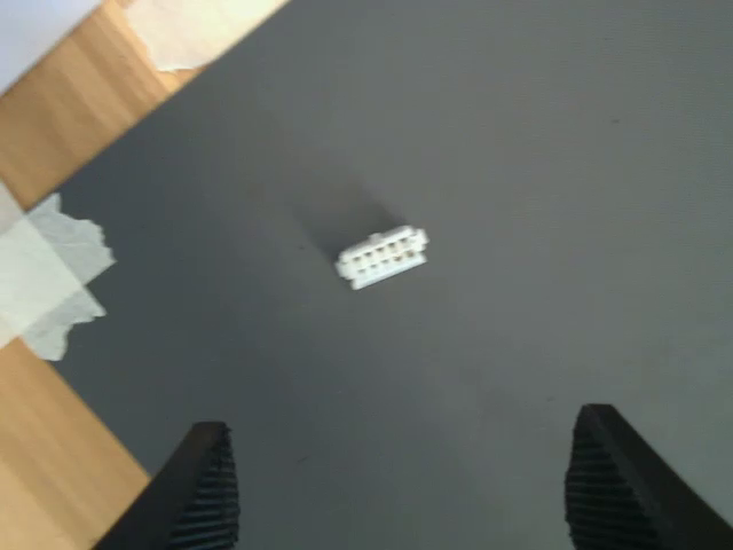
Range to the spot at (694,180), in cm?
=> 24.6 centimetres.
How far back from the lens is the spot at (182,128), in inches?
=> 9.3 inches.
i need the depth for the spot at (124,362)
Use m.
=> 0.250 metres.
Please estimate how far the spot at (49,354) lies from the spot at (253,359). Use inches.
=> 2.8 inches.
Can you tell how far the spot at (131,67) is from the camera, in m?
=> 0.231 metres.
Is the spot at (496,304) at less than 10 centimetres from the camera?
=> No.
